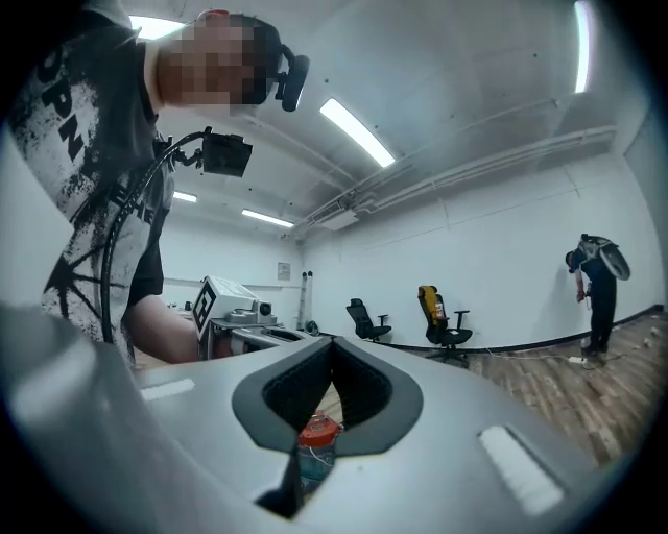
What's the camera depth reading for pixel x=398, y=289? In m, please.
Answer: It's 2.98 m away.
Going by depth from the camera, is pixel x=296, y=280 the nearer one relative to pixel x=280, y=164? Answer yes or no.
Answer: no
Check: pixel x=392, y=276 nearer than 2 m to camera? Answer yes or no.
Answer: no
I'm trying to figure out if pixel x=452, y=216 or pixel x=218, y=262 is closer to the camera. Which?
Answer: Pixel x=452, y=216 is closest.
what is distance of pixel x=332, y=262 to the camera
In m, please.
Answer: Roughly 4.48 m from the viewpoint.
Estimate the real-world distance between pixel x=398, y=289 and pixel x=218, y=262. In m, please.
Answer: Just about 4.33 m.
